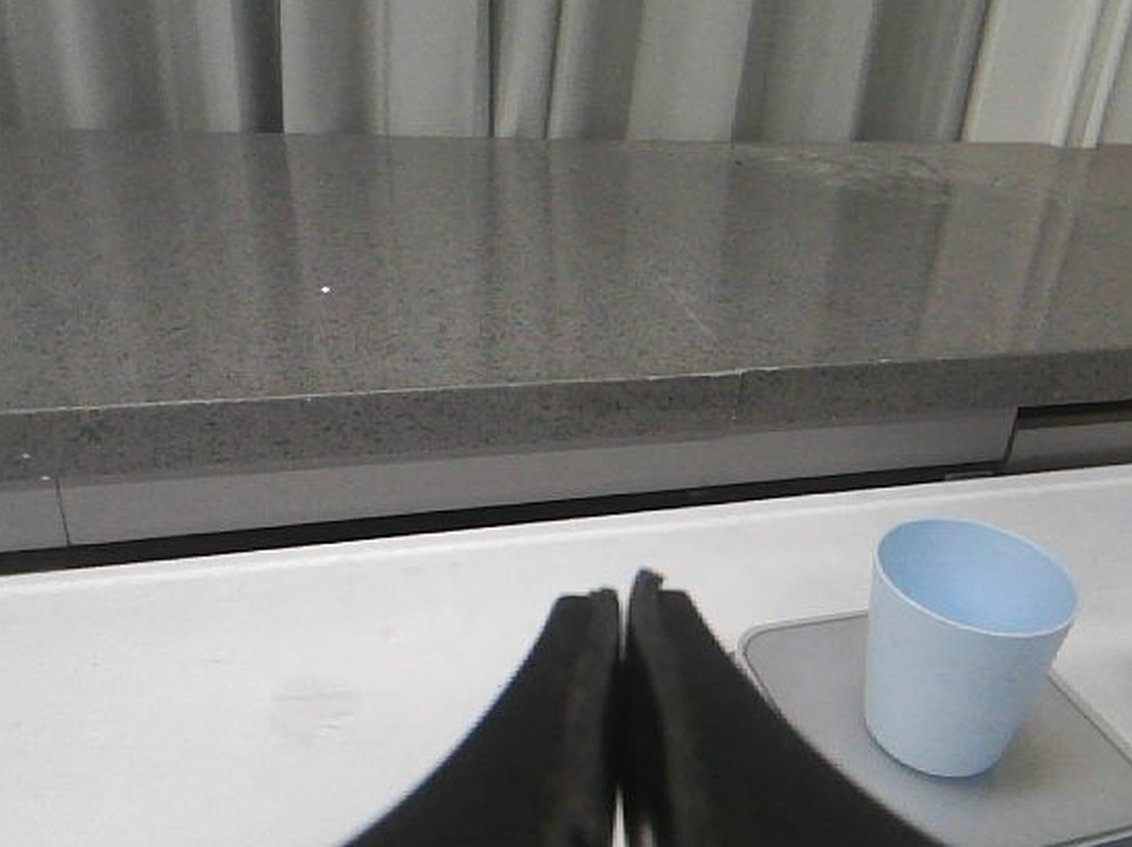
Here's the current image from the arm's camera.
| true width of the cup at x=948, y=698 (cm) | 6.6 |
